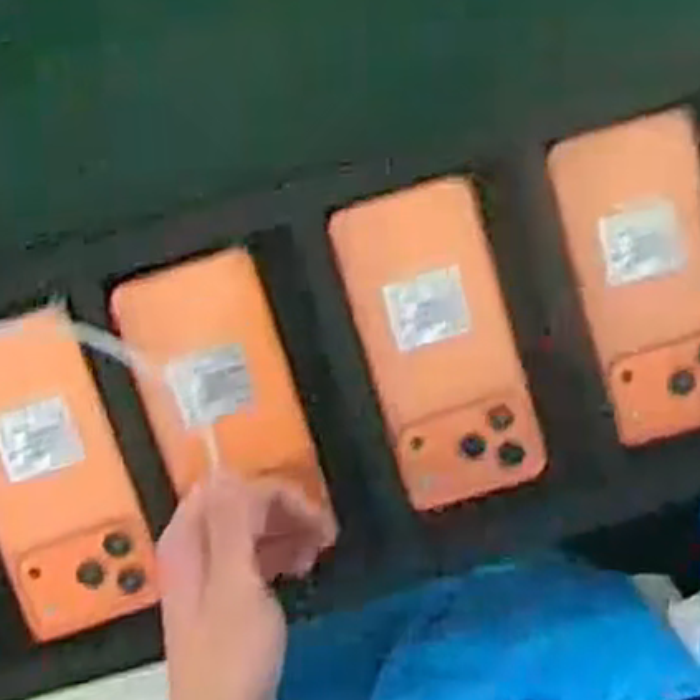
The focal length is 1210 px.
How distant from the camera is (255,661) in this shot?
0.518 meters

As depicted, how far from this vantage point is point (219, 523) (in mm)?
538

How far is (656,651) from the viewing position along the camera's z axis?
1.992 ft

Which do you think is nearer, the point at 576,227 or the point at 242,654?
the point at 242,654

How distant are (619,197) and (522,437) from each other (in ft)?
0.441

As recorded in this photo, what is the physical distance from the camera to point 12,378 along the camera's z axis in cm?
62.4

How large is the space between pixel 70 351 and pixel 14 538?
0.101 metres

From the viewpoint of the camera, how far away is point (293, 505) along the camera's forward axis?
22.64 inches

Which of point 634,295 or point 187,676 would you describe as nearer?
point 187,676

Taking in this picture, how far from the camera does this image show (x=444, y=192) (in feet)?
2.052

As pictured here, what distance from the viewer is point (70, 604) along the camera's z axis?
62.9 centimetres

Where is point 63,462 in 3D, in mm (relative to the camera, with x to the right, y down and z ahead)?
(-149, 59, 629)

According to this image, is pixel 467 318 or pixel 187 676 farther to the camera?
pixel 467 318

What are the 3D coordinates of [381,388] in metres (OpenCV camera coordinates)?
(0.016, 0.020, 0.638)

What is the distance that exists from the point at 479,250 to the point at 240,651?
0.242 meters

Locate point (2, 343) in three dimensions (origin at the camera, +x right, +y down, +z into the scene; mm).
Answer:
(-179, -3, 623)

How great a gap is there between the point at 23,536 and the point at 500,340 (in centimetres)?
26.9

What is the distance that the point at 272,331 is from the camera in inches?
25.01

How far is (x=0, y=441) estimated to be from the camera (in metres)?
0.620

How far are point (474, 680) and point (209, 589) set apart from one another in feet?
0.572

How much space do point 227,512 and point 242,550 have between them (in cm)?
1.9
